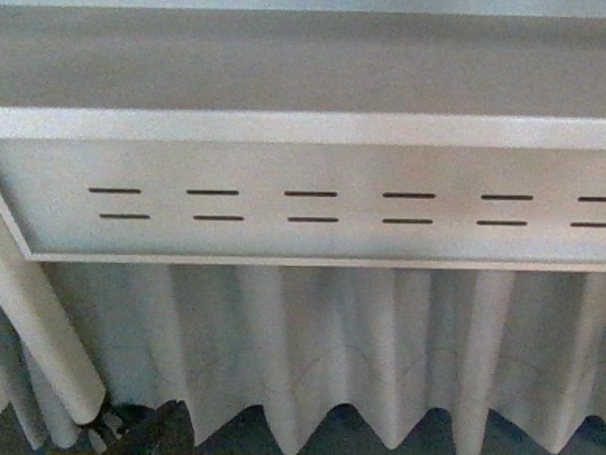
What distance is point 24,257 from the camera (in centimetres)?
56.1

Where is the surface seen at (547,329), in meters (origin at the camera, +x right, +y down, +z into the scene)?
(0.297, 0.123, 0.723)

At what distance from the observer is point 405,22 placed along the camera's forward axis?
21.07 inches

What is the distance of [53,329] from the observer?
648 millimetres

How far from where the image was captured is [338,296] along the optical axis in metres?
0.749

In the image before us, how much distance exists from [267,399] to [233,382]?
7.6cm

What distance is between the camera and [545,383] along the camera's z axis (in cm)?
74.5

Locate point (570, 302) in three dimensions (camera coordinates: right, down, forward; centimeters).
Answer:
(30.6, 8.5, 68.0)

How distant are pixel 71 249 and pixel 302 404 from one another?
0.355 meters

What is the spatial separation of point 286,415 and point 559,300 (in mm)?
353

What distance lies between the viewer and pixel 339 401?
2.637 feet

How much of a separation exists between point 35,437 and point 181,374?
0.723ft

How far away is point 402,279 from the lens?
0.687 meters

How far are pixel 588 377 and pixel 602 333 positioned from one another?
72mm

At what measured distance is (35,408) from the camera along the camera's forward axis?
2.640 feet

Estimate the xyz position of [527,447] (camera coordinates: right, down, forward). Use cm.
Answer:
(29.7, 29.2, 78.1)

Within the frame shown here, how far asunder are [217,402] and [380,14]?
52.4 centimetres

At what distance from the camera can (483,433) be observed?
736mm
